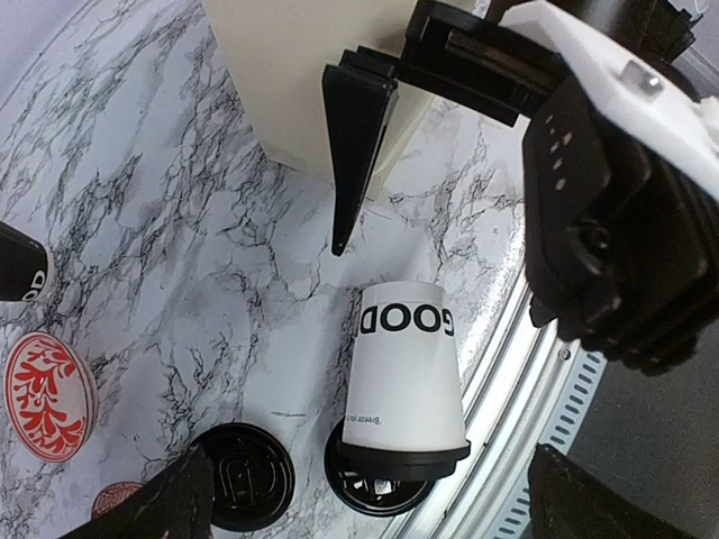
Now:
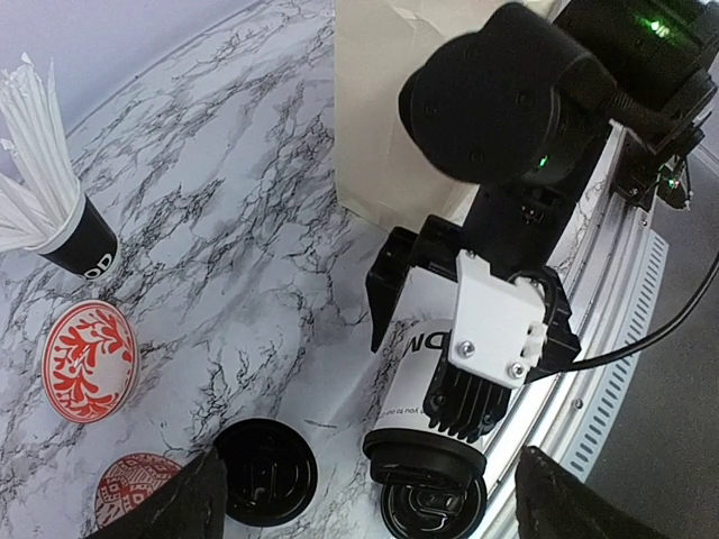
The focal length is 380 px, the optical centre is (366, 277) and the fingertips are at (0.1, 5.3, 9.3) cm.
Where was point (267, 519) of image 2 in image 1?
[254, 522]
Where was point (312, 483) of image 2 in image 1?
[290, 481]
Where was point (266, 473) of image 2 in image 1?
[243, 475]
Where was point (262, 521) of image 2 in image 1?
[249, 525]
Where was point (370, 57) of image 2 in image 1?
out of view
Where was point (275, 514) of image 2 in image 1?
[261, 517]
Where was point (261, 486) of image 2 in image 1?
[241, 489]
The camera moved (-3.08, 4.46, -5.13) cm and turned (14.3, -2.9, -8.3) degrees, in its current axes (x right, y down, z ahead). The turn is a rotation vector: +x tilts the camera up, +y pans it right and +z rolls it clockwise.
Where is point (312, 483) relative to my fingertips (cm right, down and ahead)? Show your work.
Match in image 1: (290, 481)
Lens distortion: noticeable, but triangulation still works here
Without the rotation = (290, 481) rotated by (-14.3, 2.9, 8.3) degrees = (256, 606)
Parallax in y = 606 − 483 = 123 px
Pixels from centre = 606 − 277 = 329 px
Depth = (focal length × move down − pixels from centre × move ahead) / parallax = (380 × 4.46 − 329 × (-5.13)) / 123 = (1694.8 − (-1687.77)) / 123 = 3382.57 / 123 = 27.5 cm
Right of the camera ≈ -4.4 cm
Down from the camera ≈ 16.7 cm
Offset = (right, down, depth) − fingertips = (-4.4, 16.7, 27.5) − (0.1, 5.3, 9.3) = (-4.5, 11.4, 18.2) cm
Between the fingers? no
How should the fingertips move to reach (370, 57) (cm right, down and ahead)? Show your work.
Match in image 1: out of view, so can't triangulate
Depth by eye ≈ 22.1 cm
Right of the camera ≈ 0.2 cm
Down from the camera ≈ -14.4 cm
Offset = (right, down, depth) − fingertips = (0.2, -14.4, 22.1) − (0.1, 5.3, 9.3) = (0.1, -19.7, 12.8) cm
Between the fingers? no
